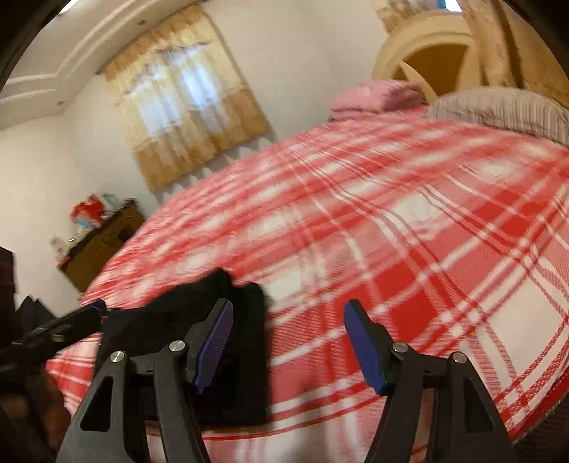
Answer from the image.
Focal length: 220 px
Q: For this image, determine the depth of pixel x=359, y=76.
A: Approx. 1.43 m
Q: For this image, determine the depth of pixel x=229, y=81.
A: Approx. 1.66 m
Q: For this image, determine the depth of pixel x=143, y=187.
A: Approx. 2.11 m
